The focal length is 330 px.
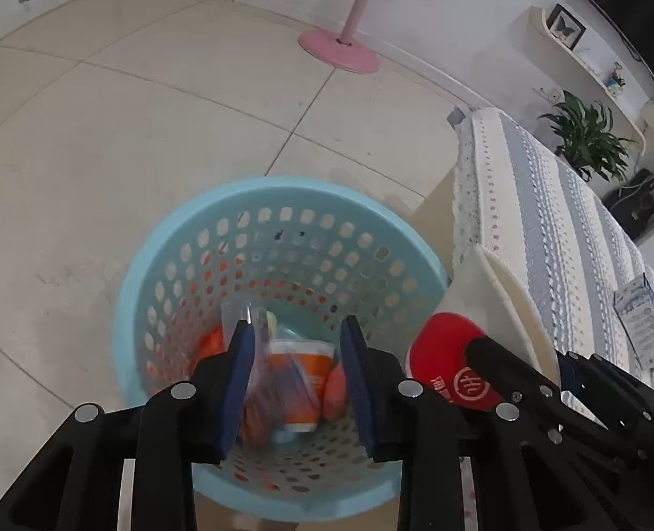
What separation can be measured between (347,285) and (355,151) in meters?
0.618

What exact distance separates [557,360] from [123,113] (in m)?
0.947

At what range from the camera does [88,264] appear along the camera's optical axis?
1.582 ft

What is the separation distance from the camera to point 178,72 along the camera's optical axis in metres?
0.808

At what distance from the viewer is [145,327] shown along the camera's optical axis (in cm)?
20.5

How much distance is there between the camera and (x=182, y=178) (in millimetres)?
640

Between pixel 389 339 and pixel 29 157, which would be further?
pixel 29 157

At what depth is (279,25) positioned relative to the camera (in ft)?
3.904

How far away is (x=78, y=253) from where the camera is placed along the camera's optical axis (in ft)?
1.580

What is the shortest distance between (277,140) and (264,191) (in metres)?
0.580

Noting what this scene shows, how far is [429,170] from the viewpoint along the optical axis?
0.965 metres

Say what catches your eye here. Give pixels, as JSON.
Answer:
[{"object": "wrapper", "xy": [270, 390]}]

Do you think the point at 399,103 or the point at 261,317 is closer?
the point at 261,317

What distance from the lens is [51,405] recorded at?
0.347m

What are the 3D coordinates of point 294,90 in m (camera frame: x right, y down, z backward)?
(-0.095, -0.557, -0.934)

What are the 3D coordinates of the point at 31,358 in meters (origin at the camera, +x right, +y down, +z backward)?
(-0.486, 0.168, -0.364)

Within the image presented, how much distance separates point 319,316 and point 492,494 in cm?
37.3

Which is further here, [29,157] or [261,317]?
[29,157]
